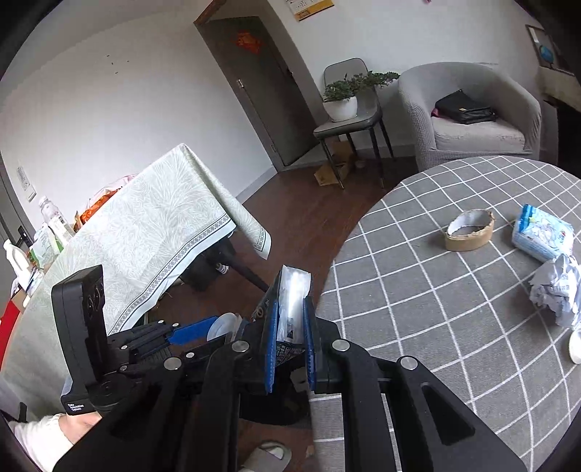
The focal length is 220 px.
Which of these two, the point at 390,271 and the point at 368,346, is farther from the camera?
the point at 390,271

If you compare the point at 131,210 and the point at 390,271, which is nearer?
the point at 390,271

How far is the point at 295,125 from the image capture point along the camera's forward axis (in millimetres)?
2390

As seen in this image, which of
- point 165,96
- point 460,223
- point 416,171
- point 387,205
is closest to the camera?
point 460,223

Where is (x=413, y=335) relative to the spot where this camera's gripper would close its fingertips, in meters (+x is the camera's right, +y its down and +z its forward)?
(0.088, 0.029, 0.004)

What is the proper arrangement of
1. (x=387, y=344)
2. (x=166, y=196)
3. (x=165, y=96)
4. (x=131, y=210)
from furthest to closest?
(x=165, y=96) → (x=166, y=196) → (x=131, y=210) → (x=387, y=344)

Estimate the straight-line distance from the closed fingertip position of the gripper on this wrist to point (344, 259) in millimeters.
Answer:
112

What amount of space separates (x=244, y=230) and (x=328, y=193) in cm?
99.0

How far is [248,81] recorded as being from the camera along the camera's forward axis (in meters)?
1.87

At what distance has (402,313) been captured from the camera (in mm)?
151

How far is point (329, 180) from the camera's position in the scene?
62.65 inches

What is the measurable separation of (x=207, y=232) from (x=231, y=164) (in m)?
1.62

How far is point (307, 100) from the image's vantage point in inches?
94.36

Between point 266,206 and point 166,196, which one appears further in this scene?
point 266,206

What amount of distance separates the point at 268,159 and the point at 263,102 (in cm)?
67.2

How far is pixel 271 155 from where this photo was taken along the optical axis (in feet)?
7.58

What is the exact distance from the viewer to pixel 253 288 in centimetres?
109.1

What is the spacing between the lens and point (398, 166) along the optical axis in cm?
136.5

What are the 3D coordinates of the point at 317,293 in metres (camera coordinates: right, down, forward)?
(0.112, 0.197, 0.893)

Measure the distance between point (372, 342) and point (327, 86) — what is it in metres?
1.37

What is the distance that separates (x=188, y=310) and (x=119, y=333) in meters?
1.13

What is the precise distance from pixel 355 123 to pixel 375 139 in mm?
143

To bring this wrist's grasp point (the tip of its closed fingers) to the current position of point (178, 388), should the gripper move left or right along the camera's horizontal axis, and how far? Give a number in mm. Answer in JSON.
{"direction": "left", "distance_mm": 37}

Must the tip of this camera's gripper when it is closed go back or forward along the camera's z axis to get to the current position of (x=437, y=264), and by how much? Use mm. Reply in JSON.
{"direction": "forward", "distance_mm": 36}

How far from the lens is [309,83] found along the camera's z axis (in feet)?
7.25

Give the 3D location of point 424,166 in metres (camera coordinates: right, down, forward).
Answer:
(0.614, -0.359, 0.838)

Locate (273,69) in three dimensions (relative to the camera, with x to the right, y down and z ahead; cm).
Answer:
(-19.4, -205.1, 201.8)
